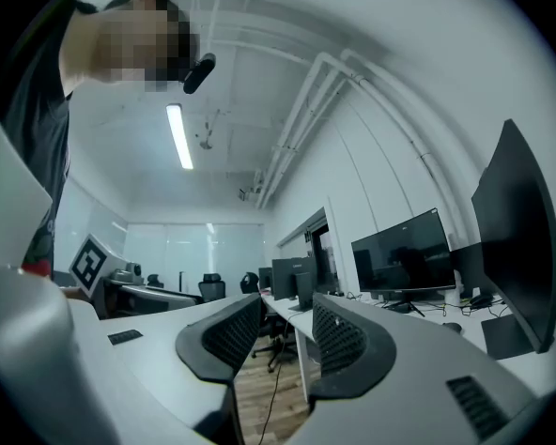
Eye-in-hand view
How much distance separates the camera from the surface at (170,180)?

336.6 centimetres

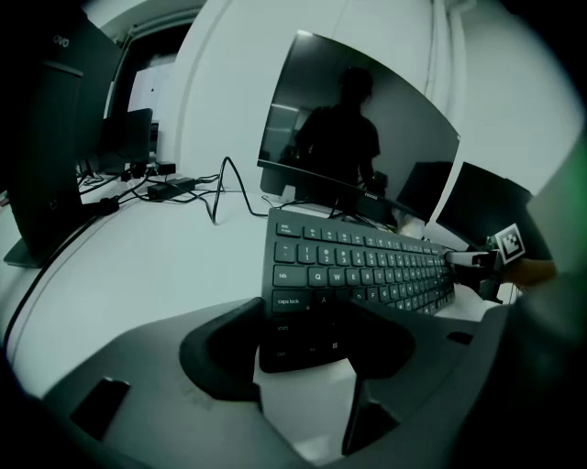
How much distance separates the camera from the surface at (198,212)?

25.2 centimetres

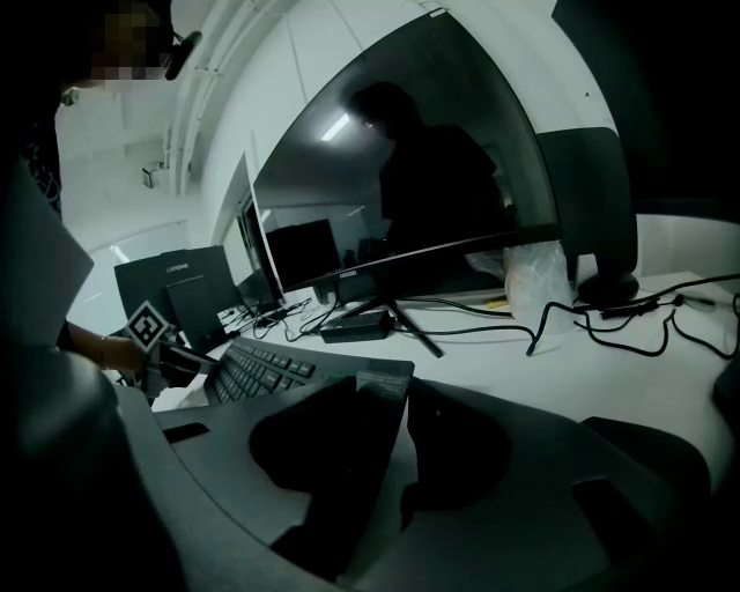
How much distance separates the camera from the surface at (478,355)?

17.1 centimetres

